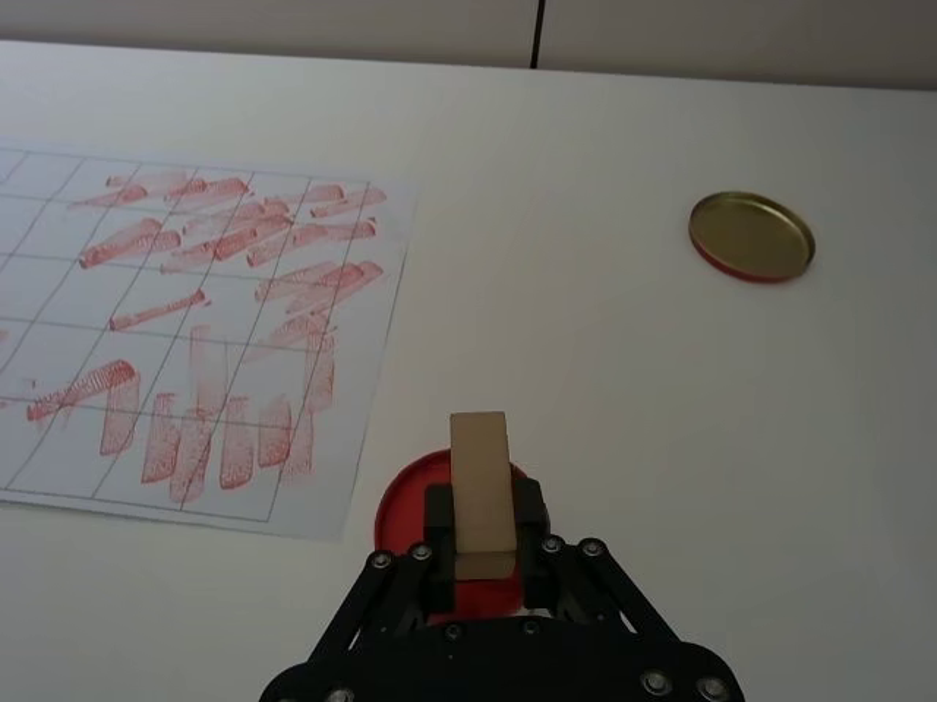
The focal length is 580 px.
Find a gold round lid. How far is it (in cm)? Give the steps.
Position in the image: (750, 237)
Endpoints: (690, 215), (812, 260)
Size in pixels = sqrt((812 - 690)^2 + (260 - 215)^2) = 130 px
Physical size ≈ 6.6 cm
Depth = focal length * physical size / size in pixels = 580 * 6.6 / 130 = 29.4 cm
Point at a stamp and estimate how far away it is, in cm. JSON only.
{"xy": [480, 489], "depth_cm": 16.5}
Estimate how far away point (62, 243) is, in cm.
28.6
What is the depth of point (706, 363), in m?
0.27
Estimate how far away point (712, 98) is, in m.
0.38
